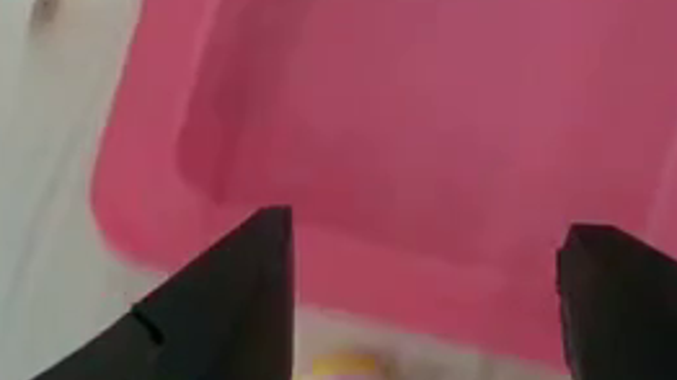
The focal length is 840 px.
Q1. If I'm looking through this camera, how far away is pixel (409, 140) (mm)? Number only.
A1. 285

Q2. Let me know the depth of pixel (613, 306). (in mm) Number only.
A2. 88

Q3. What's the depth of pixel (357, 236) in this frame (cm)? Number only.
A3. 28.8

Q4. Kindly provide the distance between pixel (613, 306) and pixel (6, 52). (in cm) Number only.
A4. 24.0

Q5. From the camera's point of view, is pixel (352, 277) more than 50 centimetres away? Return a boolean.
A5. false

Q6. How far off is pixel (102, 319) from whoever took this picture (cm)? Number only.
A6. 28.8

